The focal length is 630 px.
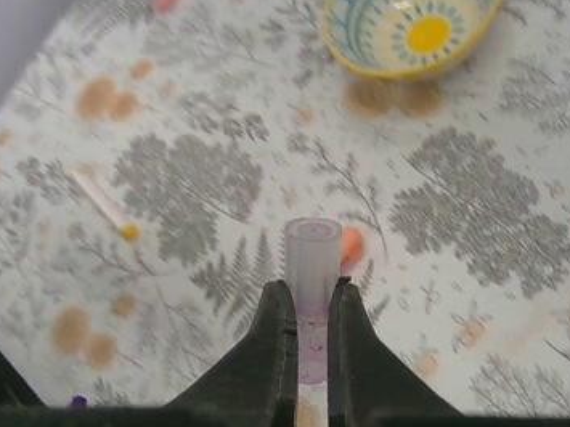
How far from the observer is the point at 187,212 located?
50.4 centimetres

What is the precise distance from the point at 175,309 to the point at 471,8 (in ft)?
0.994

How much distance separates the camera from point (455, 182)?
0.407 meters

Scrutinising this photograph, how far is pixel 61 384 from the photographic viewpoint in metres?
0.505

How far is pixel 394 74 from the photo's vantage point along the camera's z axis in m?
0.394

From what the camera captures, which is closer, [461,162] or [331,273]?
[331,273]

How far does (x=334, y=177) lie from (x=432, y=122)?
0.257 feet

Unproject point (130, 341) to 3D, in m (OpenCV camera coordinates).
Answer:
(-0.117, 0.097, 0.487)

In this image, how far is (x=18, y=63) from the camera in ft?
2.296

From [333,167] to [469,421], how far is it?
0.424 m

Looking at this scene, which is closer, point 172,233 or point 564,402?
point 564,402

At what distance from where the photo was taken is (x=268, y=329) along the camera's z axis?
0.111 metres

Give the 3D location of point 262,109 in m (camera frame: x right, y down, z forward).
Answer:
(-0.017, -0.082, 0.503)

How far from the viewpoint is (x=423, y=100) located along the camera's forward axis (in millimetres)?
439

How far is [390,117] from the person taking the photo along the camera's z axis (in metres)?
0.446

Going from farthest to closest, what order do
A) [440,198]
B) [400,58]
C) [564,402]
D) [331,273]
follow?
[400,58] → [440,198] → [564,402] → [331,273]

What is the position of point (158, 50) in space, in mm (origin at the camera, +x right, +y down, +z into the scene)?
(-115, -149, 585)

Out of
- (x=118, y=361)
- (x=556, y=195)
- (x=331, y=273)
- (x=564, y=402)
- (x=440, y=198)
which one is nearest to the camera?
(x=331, y=273)

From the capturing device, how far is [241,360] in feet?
0.318

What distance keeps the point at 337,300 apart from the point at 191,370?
345 millimetres

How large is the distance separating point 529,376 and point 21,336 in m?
0.409

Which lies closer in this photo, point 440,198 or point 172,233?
point 440,198

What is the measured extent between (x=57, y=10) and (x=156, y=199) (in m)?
0.312
